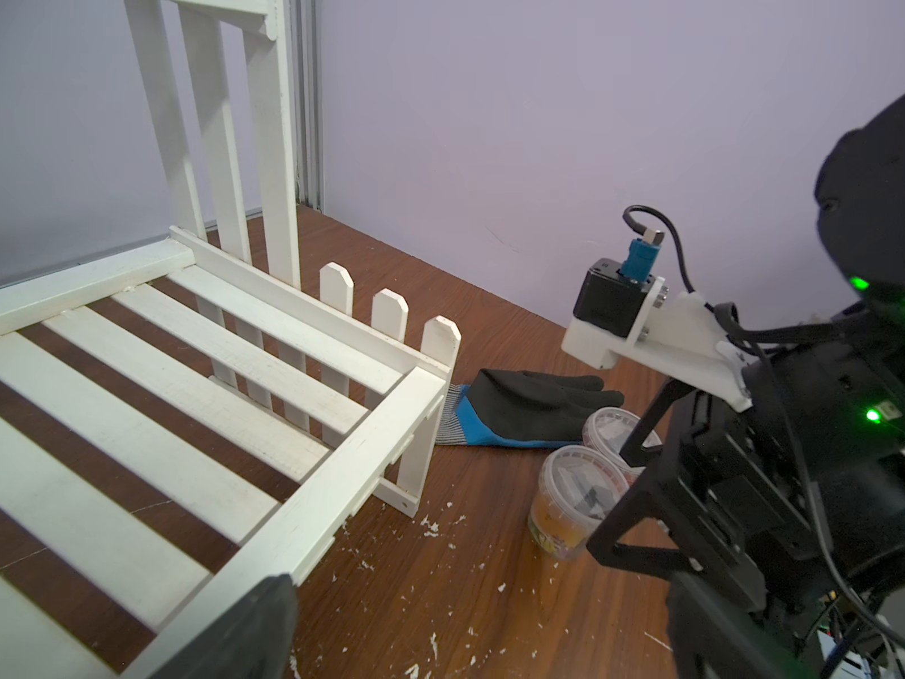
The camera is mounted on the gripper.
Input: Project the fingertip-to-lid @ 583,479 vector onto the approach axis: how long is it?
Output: 168mm
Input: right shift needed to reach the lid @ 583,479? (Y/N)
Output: Y
